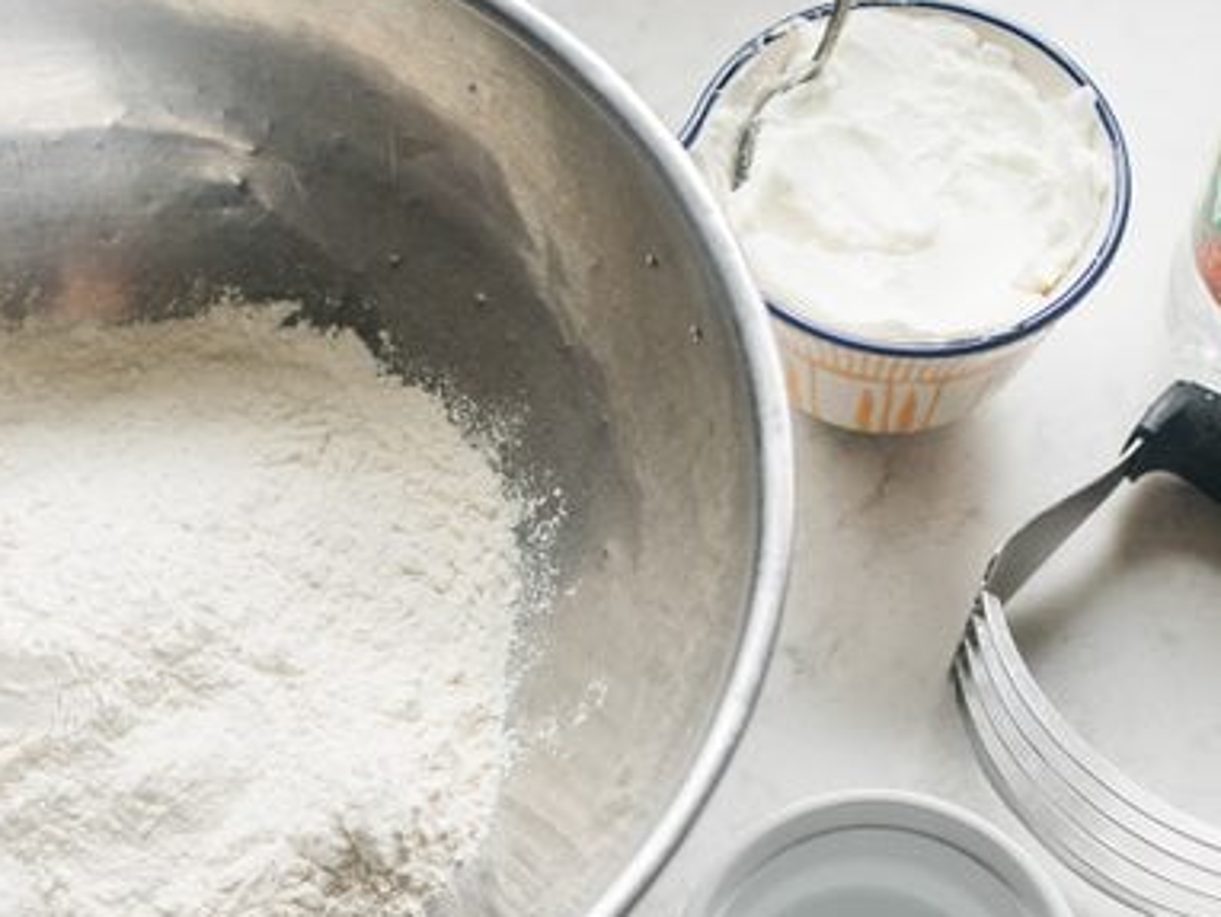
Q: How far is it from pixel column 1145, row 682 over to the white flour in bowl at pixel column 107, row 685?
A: 24 cm
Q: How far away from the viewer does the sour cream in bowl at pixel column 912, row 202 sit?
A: 78 cm
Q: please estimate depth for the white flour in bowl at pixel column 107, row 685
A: 73 cm
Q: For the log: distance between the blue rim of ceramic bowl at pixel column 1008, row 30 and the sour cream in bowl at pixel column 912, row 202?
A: 5 cm
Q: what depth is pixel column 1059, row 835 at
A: 77 cm
